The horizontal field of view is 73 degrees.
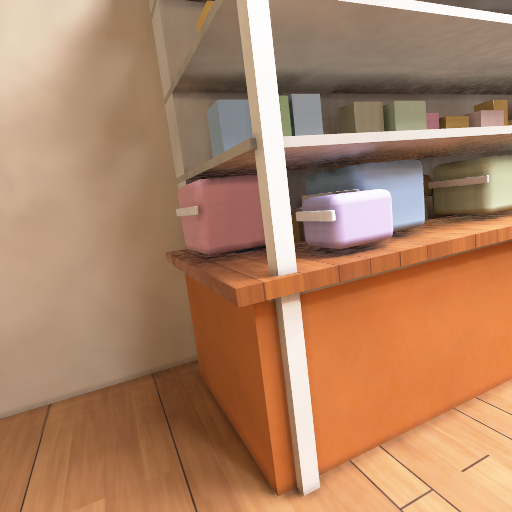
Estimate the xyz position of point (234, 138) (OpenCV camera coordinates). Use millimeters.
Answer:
(-88, -481, 1415)

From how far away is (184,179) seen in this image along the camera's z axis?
1.678 m

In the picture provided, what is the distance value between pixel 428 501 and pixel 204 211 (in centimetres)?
117.0

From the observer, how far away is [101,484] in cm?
121.8

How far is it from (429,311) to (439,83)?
58.26 inches

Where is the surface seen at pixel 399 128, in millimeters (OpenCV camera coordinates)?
(699, -621, 1684)

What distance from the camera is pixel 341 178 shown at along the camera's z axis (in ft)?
4.410

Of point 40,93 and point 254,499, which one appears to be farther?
point 40,93

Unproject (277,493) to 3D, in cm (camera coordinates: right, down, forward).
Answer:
(6.7, 74.1, 107.9)

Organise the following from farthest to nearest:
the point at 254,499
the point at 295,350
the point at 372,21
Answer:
the point at 372,21
the point at 254,499
the point at 295,350

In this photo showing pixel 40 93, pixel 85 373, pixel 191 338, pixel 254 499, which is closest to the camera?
pixel 254 499

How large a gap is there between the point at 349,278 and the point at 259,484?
0.740 meters

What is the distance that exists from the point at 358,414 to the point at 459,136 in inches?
41.36

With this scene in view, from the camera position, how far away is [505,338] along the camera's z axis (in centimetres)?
148.2

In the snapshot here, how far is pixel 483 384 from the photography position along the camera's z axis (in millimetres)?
1451

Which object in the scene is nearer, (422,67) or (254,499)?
(254,499)

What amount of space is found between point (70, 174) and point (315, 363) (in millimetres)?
1507

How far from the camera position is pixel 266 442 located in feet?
3.572

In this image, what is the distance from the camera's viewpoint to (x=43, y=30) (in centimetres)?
164.8

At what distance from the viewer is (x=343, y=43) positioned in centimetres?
129.6

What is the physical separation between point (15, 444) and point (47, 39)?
6.122 feet

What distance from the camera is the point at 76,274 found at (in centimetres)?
180.5

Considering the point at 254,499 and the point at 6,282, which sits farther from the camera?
the point at 6,282
